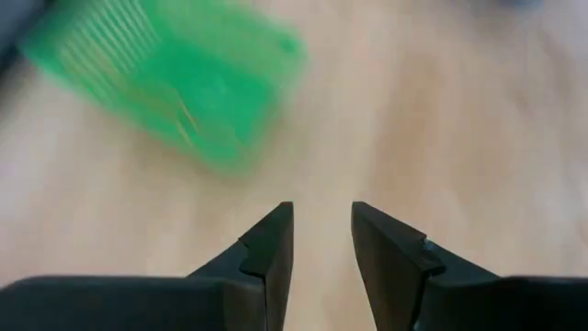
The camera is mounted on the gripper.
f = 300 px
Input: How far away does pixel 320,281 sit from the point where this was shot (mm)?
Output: About 223 millimeters from the camera.
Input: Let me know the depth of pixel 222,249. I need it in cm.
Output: It's 22.3 centimeters away.
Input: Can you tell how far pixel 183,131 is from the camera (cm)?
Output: Somewhere near 24.8 centimeters.
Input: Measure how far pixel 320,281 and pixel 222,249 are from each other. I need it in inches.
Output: 3.0 inches or so.
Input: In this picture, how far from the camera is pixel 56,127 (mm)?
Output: Around 238 millimeters.
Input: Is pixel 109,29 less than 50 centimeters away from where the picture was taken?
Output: yes
